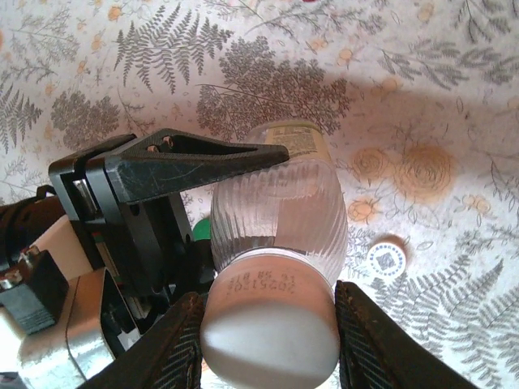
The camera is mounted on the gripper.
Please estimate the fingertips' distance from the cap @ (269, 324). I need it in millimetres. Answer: 13 millimetres
